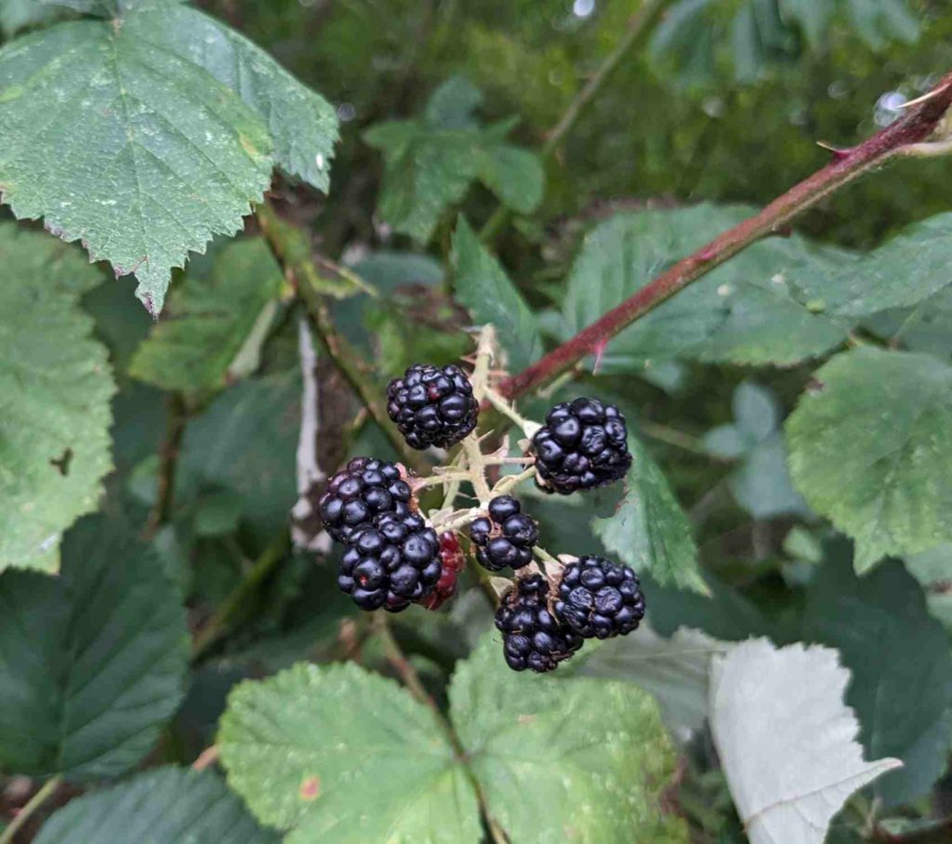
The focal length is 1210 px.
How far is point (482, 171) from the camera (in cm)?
36.5
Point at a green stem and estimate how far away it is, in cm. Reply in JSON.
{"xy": [240, 595], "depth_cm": 35.6}
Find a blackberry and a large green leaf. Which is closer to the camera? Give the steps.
Blackberry: at (390, 562), depth ≈ 21.0 cm
Large green leaf: at (709, 304), depth ≈ 27.7 cm
Compare the depths: 21.0 < 27.7
Closer: blackberry
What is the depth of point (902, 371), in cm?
27.5
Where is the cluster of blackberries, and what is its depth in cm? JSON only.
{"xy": [496, 537], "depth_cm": 21.5}
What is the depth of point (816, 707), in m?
0.26
